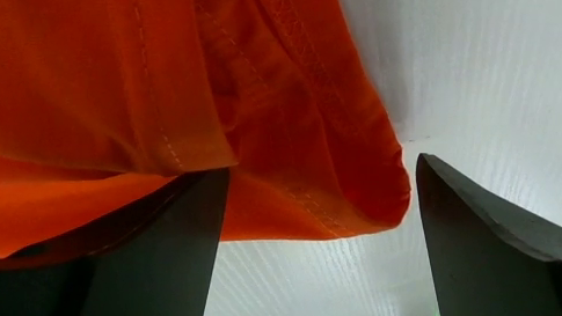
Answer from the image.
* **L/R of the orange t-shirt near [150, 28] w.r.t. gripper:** Left
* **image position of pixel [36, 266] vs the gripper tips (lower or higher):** Lower
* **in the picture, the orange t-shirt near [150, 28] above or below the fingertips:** Above
